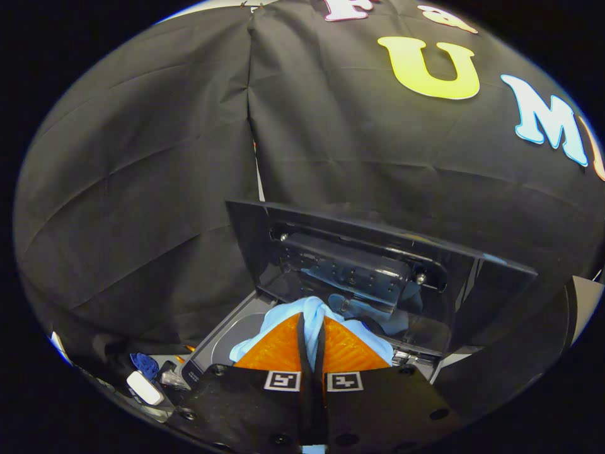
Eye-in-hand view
Question: Work out how far pixel (415,94) is from the camera's viewpoint. Report lengths in cm.
Answer: approximately 39.9 centimetres

Question: What's the as-the-crow-flies distance from pixel (282,330) to pixel (207,179)? Report lengths in cm.
Answer: approximately 60.7 centimetres

Question: I'm trying to tell which is farther from the camera, pixel (209,349) or pixel (338,270).
Answer: pixel (209,349)

